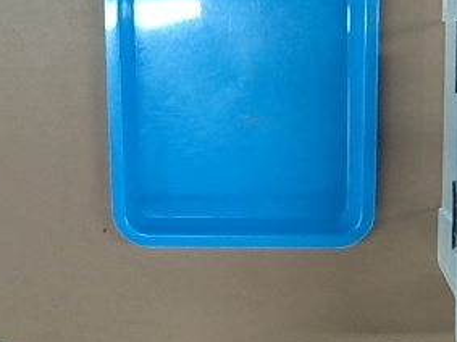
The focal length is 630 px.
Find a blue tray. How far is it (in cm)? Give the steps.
Pixel: (241, 5)
Opposite edges: (107, 75), (377, 75)
Apparent size = 377 − 107 = 270 px
True size ≈ 26.8 cm
Depth = focal length × true size ÷ apparent size = 630 × 26.8 ÷ 270 = 62.5 cm
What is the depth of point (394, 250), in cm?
65.9
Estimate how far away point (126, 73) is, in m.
0.634
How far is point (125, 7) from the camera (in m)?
0.626
